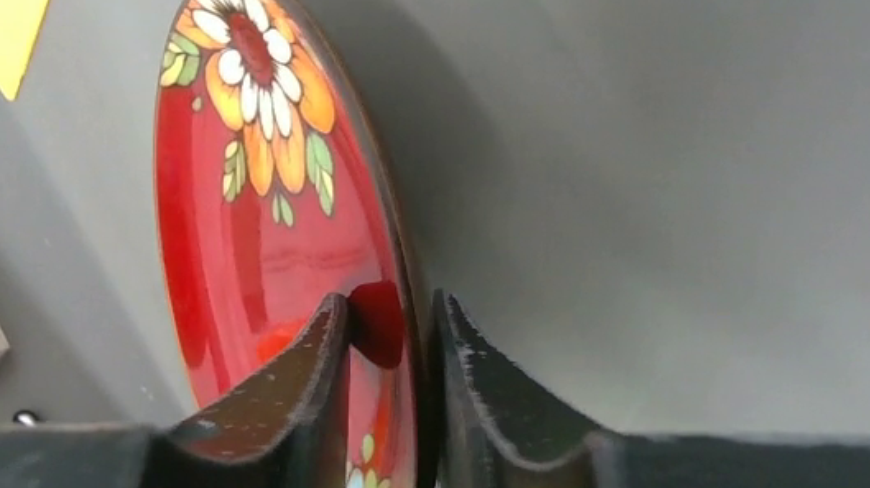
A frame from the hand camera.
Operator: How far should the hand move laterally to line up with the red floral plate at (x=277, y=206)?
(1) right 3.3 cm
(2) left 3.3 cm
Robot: 2
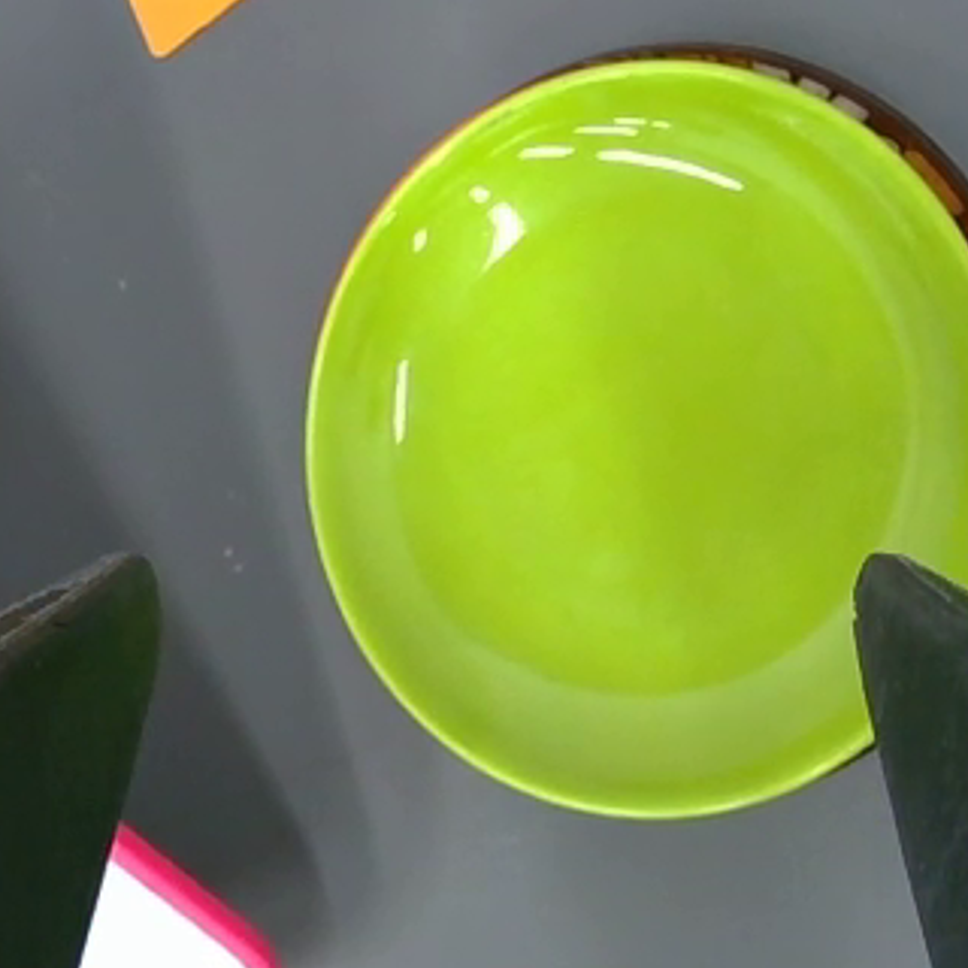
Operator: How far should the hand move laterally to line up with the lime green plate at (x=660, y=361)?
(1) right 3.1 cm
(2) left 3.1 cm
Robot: 1
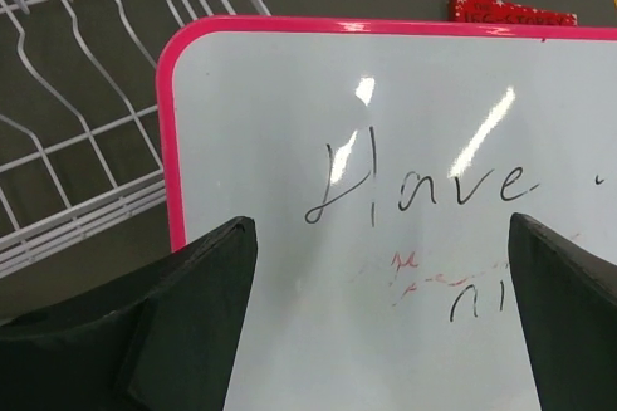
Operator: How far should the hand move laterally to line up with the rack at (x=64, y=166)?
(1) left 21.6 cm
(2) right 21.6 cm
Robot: 1
